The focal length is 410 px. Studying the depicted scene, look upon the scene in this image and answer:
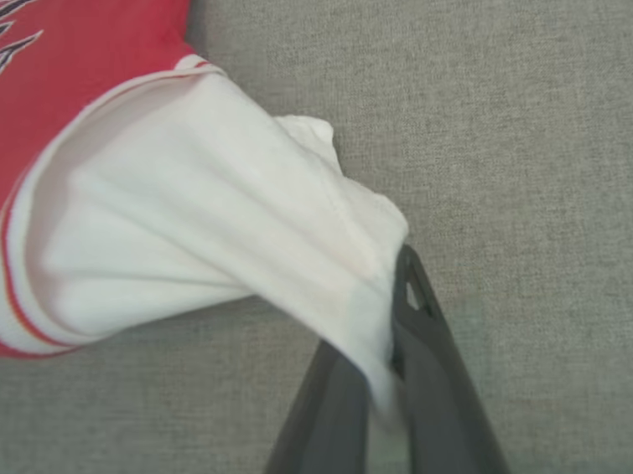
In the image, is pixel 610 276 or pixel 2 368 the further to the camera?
pixel 2 368

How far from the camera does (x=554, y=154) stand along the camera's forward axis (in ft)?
0.47

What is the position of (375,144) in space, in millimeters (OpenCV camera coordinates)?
(24, -37, 161)

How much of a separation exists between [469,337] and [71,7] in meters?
0.23

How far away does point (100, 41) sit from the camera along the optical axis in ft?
0.62

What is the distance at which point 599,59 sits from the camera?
14.7 centimetres

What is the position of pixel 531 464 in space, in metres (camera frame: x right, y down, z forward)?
(0.071, 0.076, 0.129)

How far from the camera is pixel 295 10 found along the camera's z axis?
0.19 m

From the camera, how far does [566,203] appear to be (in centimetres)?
14.0

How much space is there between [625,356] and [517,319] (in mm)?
38

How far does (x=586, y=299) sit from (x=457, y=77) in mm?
98

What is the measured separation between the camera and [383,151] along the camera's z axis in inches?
6.29

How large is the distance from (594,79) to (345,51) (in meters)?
0.10

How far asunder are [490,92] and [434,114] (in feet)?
0.08

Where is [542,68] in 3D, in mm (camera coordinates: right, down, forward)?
(90, -68, 151)

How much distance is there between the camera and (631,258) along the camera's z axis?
0.13m

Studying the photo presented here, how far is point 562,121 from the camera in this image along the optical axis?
0.476 ft

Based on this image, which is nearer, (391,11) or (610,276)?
(610,276)

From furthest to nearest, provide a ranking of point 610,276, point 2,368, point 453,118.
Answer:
point 2,368 → point 453,118 → point 610,276

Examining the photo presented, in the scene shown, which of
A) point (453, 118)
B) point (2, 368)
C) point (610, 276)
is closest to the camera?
point (610, 276)

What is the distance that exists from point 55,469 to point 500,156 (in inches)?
8.15

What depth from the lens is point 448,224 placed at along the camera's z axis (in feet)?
0.49

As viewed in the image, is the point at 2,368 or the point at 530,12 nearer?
the point at 530,12
